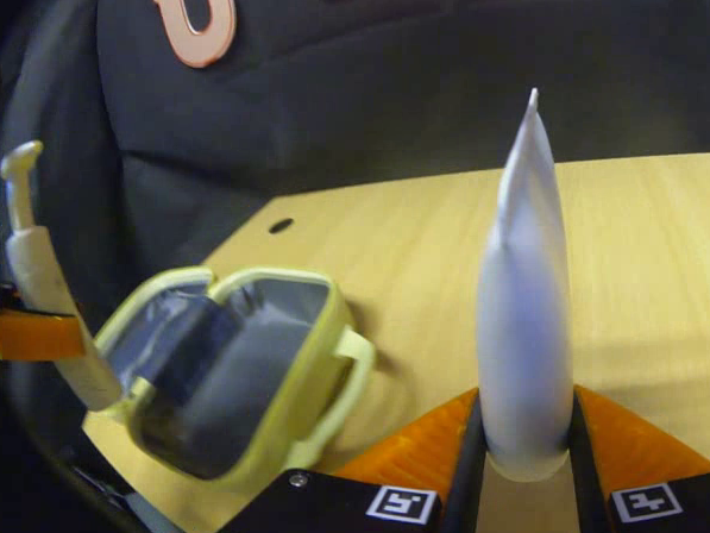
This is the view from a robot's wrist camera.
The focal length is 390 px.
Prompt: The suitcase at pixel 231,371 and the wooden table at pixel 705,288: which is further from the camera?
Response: The suitcase.

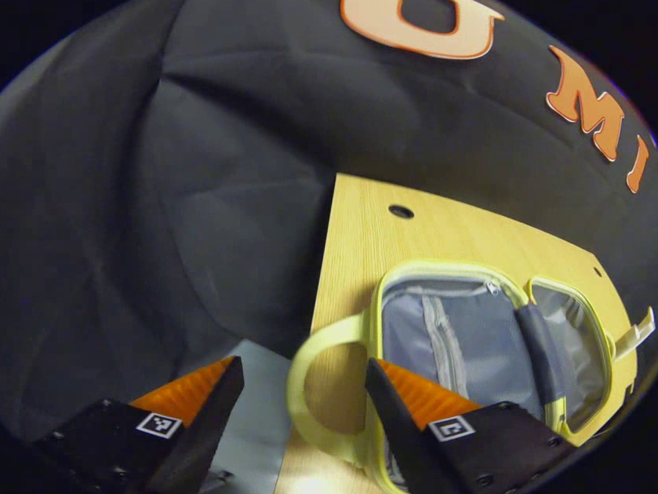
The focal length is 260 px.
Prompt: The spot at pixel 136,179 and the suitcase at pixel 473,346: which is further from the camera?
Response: The spot at pixel 136,179.

